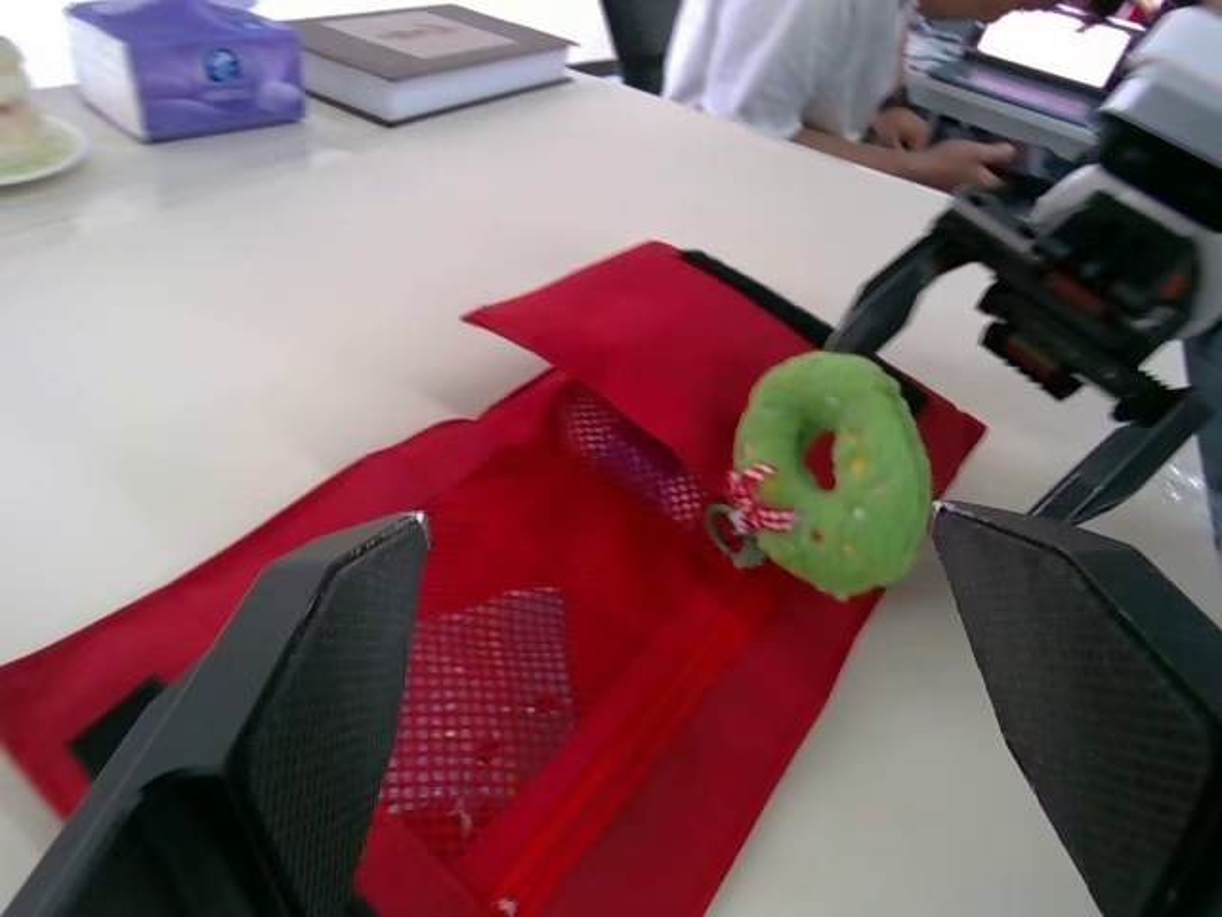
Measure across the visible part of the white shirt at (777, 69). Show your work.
Actual size ≈ 29.0 cm
Edge pixels: (667, 69), (898, 69)
Apparent size = 898 − 667 = 231 px
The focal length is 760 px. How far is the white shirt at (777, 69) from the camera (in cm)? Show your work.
Depth = focal length × actual size / apparent size = 760 × 29.0 / 231 = 95.4 cm
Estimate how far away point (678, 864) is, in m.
0.191
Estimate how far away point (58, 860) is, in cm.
5.2
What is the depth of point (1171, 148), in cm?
21.0
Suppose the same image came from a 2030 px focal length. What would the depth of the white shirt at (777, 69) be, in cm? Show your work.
Depth = focal length × actual size / apparent size = 2030 × 29.0 / 231 = 254.8 cm
